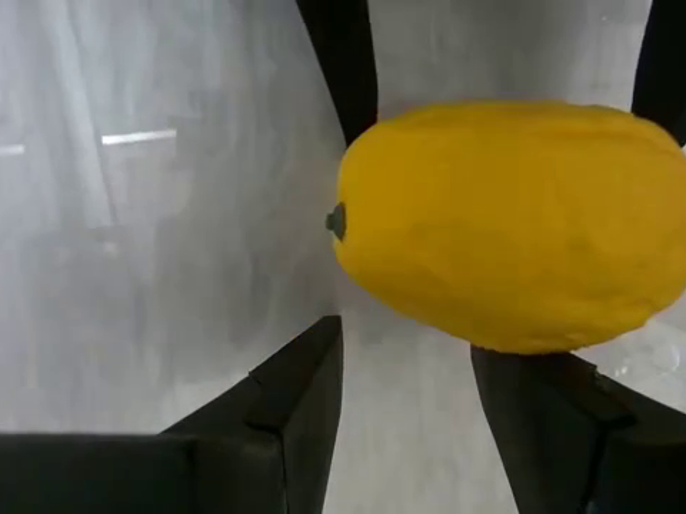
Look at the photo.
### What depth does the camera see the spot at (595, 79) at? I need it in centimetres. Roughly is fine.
11 cm.

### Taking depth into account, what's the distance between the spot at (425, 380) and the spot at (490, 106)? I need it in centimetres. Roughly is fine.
8 cm.

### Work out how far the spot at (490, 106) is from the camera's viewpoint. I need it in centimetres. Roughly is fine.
7 cm.

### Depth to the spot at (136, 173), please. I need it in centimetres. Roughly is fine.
10 cm.

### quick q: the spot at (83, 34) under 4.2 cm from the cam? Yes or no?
No.

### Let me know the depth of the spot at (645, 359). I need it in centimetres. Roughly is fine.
14 cm.

